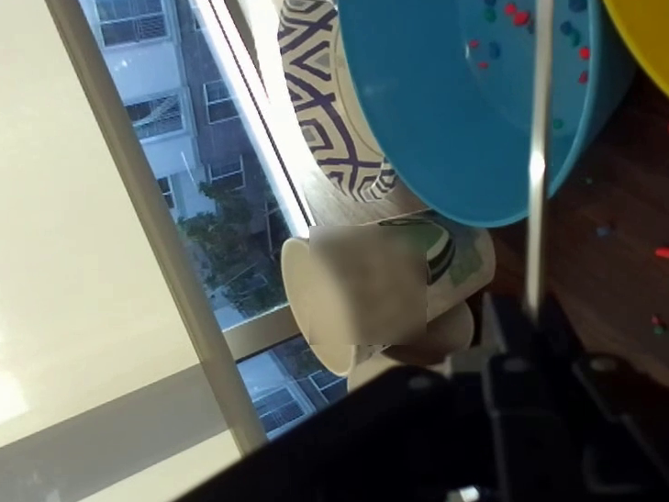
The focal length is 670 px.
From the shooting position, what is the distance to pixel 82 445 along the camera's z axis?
0.80 m

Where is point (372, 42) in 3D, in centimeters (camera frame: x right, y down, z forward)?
(2.0, -10.7, 34.9)

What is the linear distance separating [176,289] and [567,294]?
23.77 inches

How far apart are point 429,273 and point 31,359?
0.60 metres

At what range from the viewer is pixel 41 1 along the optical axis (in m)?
0.92

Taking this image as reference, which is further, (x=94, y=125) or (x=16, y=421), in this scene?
(x=94, y=125)

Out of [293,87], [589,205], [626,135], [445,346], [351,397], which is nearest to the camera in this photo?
[351,397]

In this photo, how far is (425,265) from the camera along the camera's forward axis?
0.38 metres

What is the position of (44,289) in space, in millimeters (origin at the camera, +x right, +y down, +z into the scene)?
(-341, 46, 834)

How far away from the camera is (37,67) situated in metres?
0.90

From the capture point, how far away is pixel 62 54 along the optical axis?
910mm

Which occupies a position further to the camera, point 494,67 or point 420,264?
point 420,264

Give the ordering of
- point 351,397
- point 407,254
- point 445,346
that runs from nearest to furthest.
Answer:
point 351,397 < point 407,254 < point 445,346

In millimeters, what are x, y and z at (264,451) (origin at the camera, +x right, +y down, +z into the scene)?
(-10, 31, 104)

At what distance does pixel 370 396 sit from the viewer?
0.12 m

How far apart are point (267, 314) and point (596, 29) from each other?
2.646ft

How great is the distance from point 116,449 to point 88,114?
421 millimetres

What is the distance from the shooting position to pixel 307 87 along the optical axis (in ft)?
1.64

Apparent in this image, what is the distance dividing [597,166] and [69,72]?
77.6 centimetres

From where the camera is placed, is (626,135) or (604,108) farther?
(626,135)

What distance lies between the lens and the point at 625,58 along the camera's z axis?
0.24m

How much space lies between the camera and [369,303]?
361 mm
